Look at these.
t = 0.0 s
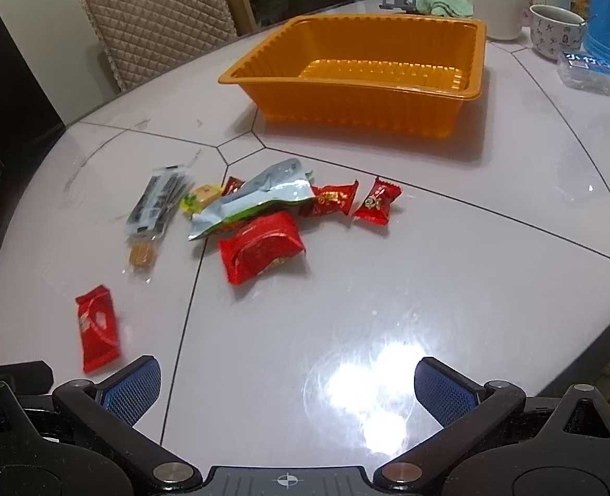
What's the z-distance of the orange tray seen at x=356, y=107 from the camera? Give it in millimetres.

371 mm.

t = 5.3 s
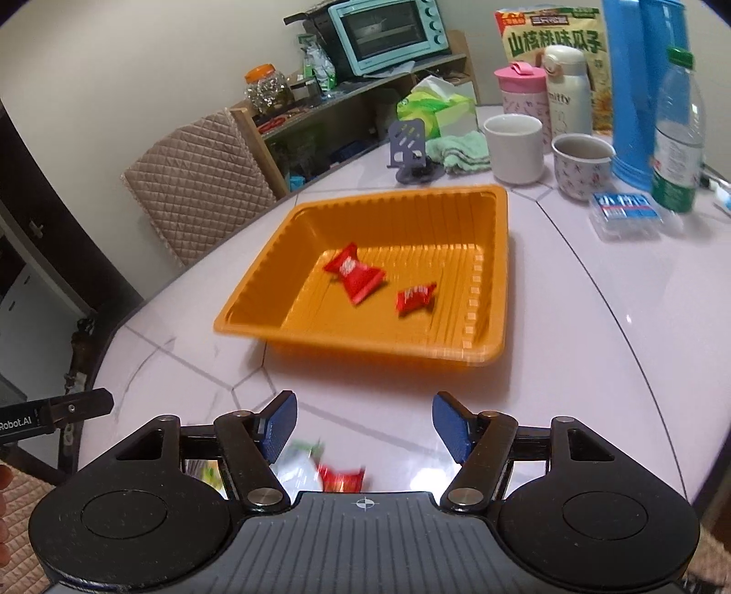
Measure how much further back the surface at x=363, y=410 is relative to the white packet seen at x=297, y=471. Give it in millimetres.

45 mm.

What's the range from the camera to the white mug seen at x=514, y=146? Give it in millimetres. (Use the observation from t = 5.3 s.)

374 mm.

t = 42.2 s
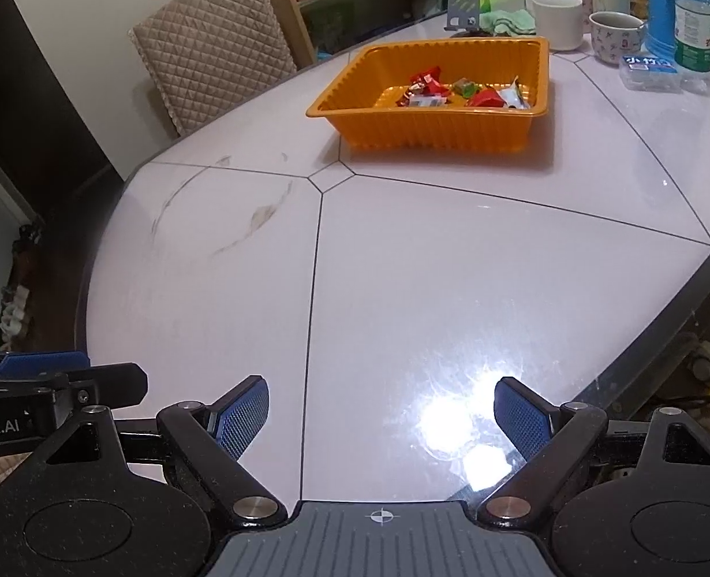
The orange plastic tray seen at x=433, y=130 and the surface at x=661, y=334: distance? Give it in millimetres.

315 mm.

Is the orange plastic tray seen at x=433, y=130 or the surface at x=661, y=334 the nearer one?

The surface at x=661, y=334.

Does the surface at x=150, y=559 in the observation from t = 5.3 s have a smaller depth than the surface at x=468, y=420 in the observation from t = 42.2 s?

Yes.

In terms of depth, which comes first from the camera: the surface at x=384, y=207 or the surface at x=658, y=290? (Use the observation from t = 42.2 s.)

The surface at x=658, y=290.

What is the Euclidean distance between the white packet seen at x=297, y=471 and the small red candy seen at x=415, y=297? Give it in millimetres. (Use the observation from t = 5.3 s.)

193 mm.

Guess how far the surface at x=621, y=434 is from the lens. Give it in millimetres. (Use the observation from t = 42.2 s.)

76 mm.

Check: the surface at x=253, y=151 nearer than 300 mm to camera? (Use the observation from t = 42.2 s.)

No.

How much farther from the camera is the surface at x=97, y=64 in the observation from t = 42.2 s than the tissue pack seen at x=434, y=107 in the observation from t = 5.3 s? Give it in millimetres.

634 mm.

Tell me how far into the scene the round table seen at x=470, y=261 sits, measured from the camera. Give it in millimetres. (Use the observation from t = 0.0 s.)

273 mm.

